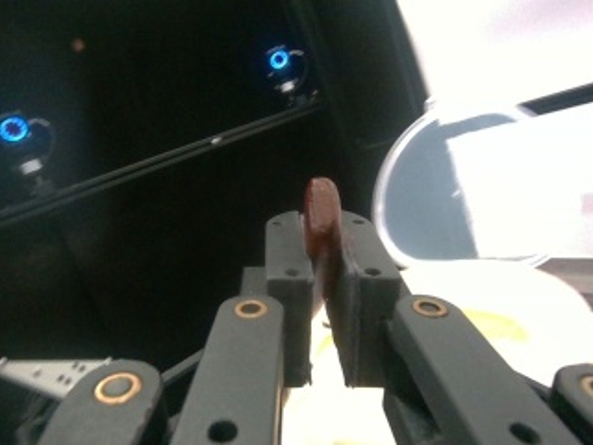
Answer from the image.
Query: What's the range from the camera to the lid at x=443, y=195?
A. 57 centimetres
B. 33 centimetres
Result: B
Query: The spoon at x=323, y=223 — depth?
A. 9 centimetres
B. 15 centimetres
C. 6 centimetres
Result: A
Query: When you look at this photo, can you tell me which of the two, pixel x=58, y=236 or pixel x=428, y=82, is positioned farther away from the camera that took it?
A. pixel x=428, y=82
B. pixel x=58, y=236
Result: A
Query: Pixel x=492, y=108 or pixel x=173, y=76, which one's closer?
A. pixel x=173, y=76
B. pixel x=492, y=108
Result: B
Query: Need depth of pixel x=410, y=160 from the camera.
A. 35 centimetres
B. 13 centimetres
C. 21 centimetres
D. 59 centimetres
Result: A
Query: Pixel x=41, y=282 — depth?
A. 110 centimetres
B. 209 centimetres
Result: A
